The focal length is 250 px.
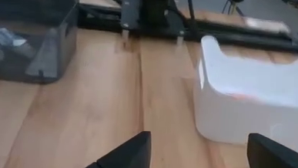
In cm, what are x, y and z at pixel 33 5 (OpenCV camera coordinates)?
(-18.7, -12.8, 44.4)

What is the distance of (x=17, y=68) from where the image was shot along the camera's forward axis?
34.1cm

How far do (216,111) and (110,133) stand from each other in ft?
0.42

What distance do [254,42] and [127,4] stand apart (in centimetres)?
28.6

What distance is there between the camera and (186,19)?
0.54 meters

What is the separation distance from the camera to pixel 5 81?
0.35m

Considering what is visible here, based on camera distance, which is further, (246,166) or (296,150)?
(296,150)

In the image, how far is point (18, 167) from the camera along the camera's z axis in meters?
0.26

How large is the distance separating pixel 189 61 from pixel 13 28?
30.7 cm

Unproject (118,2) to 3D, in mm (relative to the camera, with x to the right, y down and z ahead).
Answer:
(-69, -188, 609)

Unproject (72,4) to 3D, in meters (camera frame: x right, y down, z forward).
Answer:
(-0.121, -0.129, 0.433)

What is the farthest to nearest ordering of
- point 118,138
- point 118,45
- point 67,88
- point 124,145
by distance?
point 118,45
point 67,88
point 118,138
point 124,145

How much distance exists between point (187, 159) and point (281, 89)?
216 millimetres

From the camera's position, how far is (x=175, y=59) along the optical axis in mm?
457

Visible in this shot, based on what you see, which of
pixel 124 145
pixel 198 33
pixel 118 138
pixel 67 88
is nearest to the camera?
pixel 124 145

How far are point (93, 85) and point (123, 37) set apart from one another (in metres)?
0.15

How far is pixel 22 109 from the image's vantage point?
31.9 centimetres

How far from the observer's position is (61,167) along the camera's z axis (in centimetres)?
26.2

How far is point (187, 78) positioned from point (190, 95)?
0.04 m

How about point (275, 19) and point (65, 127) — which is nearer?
point (65, 127)

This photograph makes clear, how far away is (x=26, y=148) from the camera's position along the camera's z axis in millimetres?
275

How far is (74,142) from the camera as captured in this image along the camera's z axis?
0.29m

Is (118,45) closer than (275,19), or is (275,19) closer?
(118,45)
